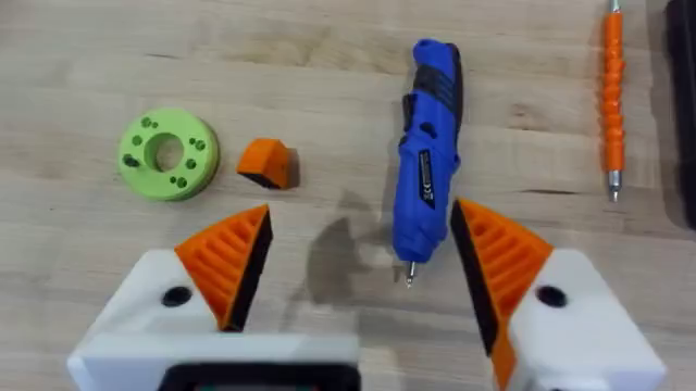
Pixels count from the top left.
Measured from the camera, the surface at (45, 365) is 14.5 inches away.
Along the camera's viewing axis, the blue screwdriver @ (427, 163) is 13.4 inches out.
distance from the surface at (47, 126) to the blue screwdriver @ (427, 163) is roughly 15.0 inches
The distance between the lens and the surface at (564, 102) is 15.4 inches.
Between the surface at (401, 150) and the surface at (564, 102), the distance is 7.0 inches.
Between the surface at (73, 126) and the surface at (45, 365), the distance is 9.1 inches.
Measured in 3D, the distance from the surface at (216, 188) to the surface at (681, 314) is 17.6 inches.
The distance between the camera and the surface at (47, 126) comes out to 15.8 inches.
